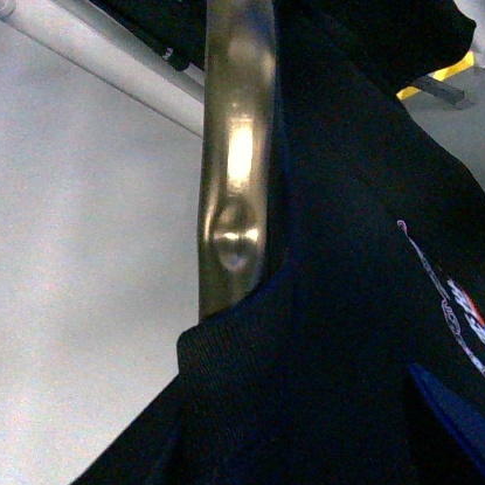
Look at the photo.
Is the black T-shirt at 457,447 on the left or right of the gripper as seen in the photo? right
